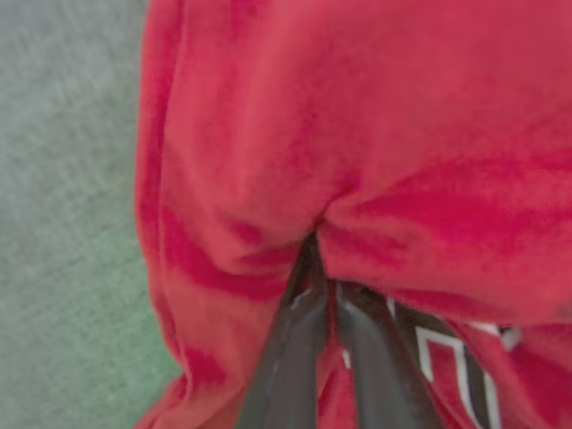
Estimate the camera's range to the point at (62, 191). Use centimetres. 10.2 centimeters.
depth of the point at (22, 253)
Use centimetres. 10.6 centimeters.
farther from camera: the point at (7, 399) than the point at (138, 35)? Yes.
Tell me the distance from the viewpoint to the point at (1, 33). Use centimetres. 9.9 centimeters.
Quick one: depth of the point at (128, 238), in centimetres? 10.2 centimeters.
How far does the point at (140, 385) lie from the point of view of this shot, in centimetres? 10.9 centimeters.
